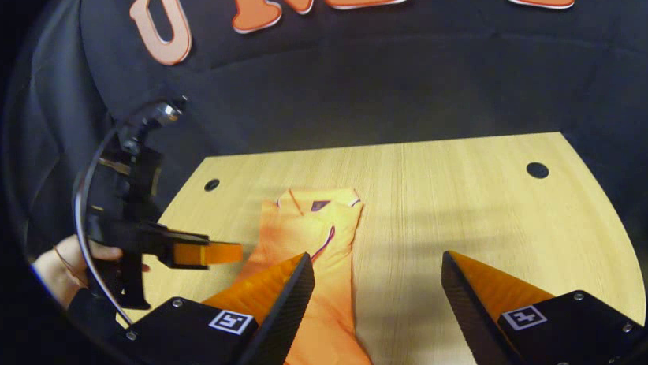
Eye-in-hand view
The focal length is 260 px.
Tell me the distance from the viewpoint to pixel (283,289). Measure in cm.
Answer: 11.4 cm
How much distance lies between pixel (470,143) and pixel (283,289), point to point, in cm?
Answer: 56.3 cm
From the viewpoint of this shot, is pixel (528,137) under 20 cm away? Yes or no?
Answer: no
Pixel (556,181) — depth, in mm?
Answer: 337 mm
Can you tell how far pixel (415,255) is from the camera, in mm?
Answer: 362 mm
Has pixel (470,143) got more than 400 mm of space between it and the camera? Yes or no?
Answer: yes
